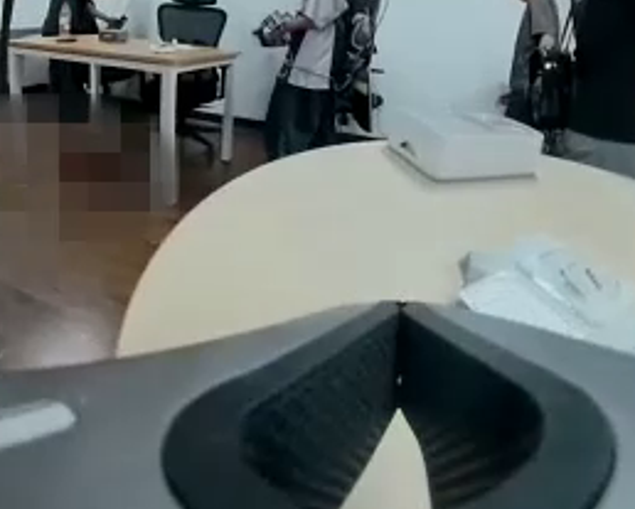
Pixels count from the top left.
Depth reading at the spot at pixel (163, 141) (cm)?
179
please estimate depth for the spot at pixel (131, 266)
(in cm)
156
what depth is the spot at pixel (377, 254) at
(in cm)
41
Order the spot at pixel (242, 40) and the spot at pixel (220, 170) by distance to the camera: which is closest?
spot at pixel (220, 170)
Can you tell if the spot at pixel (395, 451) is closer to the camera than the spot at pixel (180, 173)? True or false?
True.
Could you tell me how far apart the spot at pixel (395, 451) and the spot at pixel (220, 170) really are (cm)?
241
